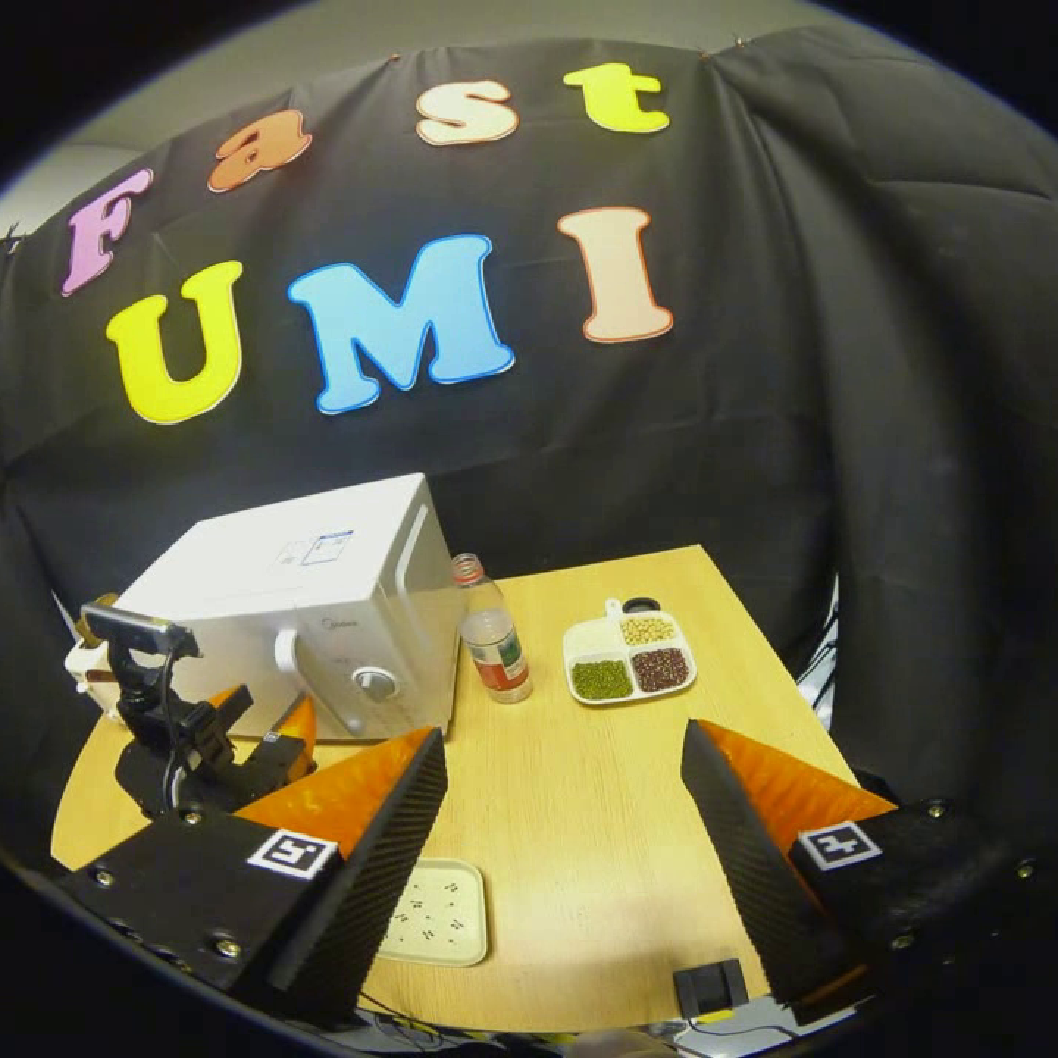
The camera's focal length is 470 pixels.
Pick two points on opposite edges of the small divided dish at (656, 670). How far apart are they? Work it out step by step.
Actual size ≈ 15.6 cm
Edge pixels: (564, 660), (684, 638)
Size in the image = sqrt((684 - 564)^2 + (660 - 638)^2) = 122 px
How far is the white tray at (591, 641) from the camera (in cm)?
59.6
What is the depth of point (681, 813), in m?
0.363
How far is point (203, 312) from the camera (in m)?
0.579
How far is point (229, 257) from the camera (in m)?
0.549
